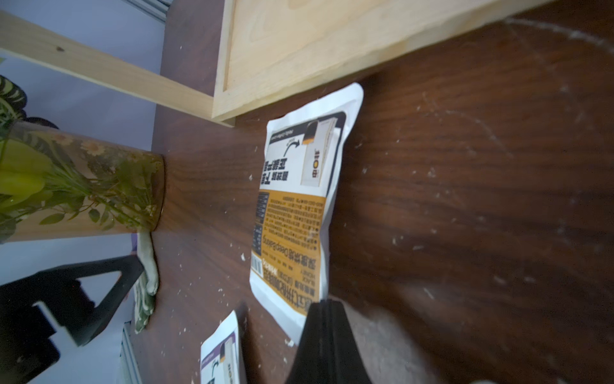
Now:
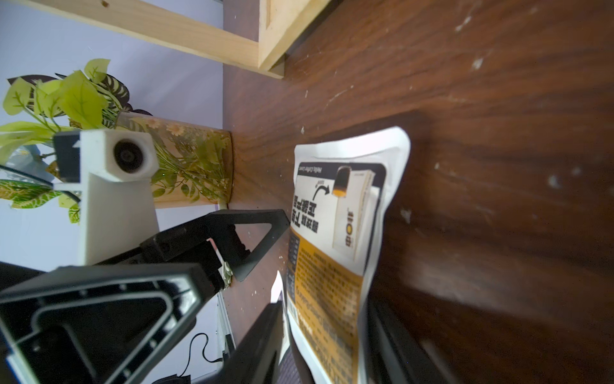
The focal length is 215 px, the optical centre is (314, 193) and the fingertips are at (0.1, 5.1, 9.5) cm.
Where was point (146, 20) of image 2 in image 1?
[103, 68]
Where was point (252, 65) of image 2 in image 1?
[205, 115]
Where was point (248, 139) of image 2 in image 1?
[188, 169]
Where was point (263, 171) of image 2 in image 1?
[205, 205]
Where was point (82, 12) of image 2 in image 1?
[27, 53]
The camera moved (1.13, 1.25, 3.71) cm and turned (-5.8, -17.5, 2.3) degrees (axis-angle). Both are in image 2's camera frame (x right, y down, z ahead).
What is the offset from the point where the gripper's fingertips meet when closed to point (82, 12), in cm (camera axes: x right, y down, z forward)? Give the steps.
Same point in image 1: (27, 53)
Lens distortion: small
Corrected for the turn = (27, 53) rotated by (5.8, 17.5, -2.3) degrees = (146, 73)
Shift in x = 146 − 82 = 64 px
Pixels from centre = 146 − 314 = -168 px
Depth = (focal length × move right − pixels from centre × move ahead) / shift = (215 × 1.13 − (-168) × 3.71) / 64 = (242.95 − (-623.28)) / 64 = 866.23 / 64 = 13.5 cm
Right of the camera ≈ -14.6 cm
Down from the camera ≈ -10.6 cm
Offset = (right, down, depth) − fingertips = (-14.6, -10.6, 13.5) − (0.1, 5.1, 9.5) = (-14.7, -15.7, 4.0) cm
Would closing now pinch that exact spot? no
